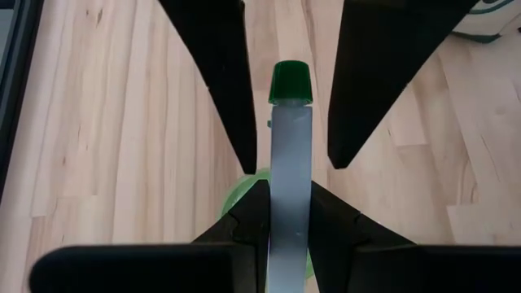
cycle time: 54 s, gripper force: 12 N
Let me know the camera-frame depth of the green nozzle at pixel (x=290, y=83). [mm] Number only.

88

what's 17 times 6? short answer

It's 102

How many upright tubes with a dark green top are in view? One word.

One

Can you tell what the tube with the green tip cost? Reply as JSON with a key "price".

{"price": "can't tell from the photo"}

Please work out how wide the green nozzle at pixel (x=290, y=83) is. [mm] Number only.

13

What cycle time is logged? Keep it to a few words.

54 s

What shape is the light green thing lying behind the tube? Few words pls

Round, like a disc

